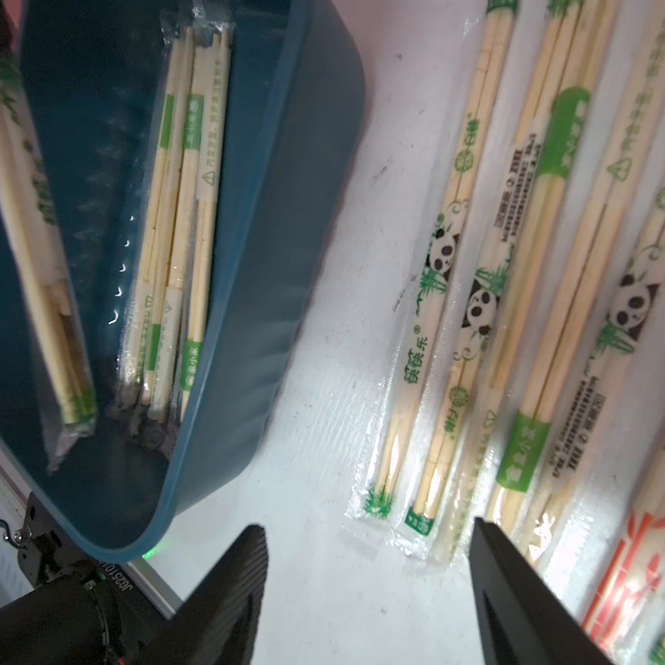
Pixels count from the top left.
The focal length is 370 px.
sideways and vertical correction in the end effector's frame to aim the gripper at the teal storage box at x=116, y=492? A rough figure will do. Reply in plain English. The sideways and vertical offset from the gripper's axis to the teal storage box at x=116, y=492 is 0.13 m to the left and 0.06 m down.
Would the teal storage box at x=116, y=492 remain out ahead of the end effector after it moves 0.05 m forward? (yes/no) yes
